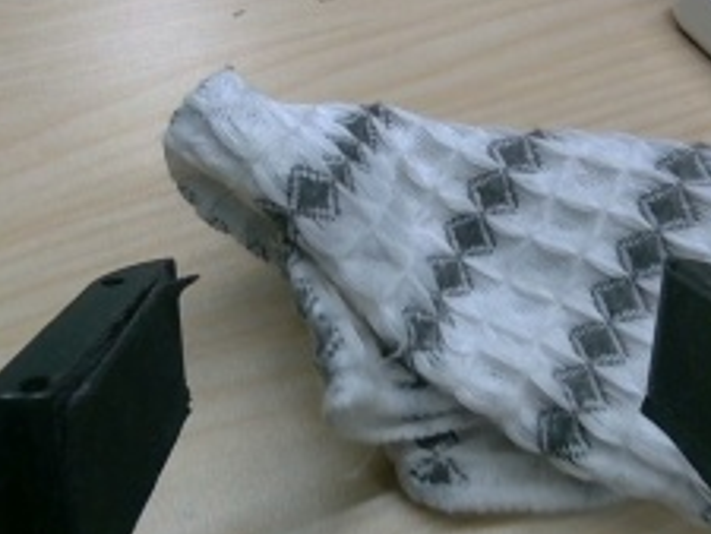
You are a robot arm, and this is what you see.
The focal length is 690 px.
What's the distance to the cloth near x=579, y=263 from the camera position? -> Approx. 0.143 m.
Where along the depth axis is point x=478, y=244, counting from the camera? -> Approx. 0.149 m.
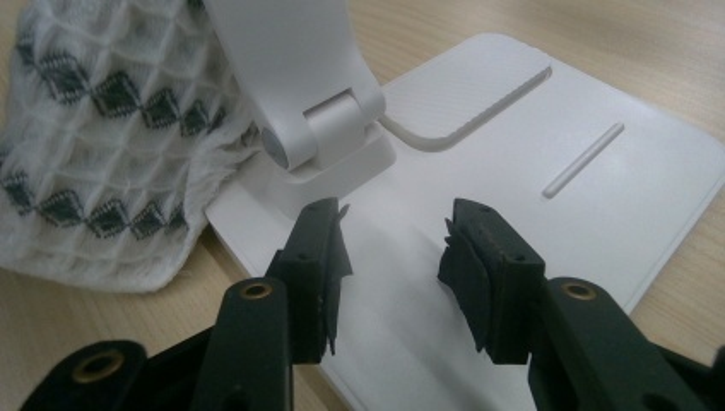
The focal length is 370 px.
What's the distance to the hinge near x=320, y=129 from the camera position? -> Approx. 0.109 m.
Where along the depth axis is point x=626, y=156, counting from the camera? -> Approx. 0.139 m.
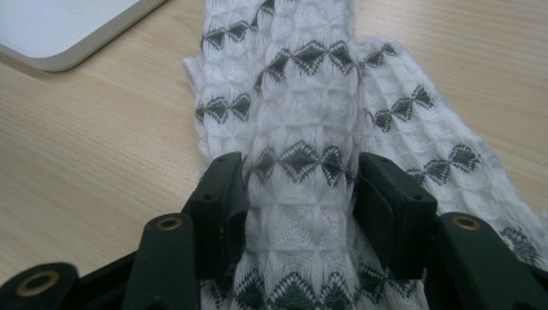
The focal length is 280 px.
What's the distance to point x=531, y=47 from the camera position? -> Approx. 0.165 m.
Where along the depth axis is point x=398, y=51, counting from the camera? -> Approx. 0.150 m.
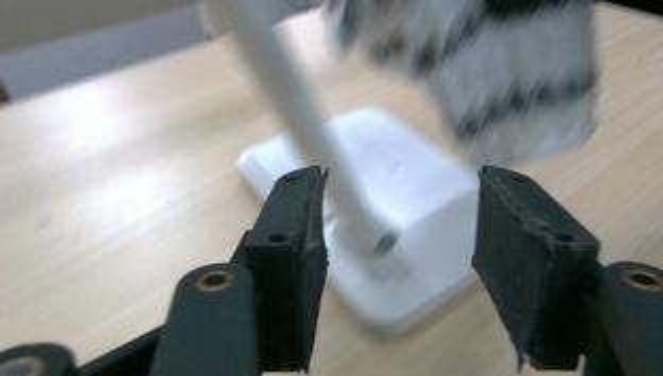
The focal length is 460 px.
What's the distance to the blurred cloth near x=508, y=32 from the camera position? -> Approx. 0.174 m.
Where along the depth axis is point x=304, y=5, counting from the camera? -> Approx. 2.336 m.
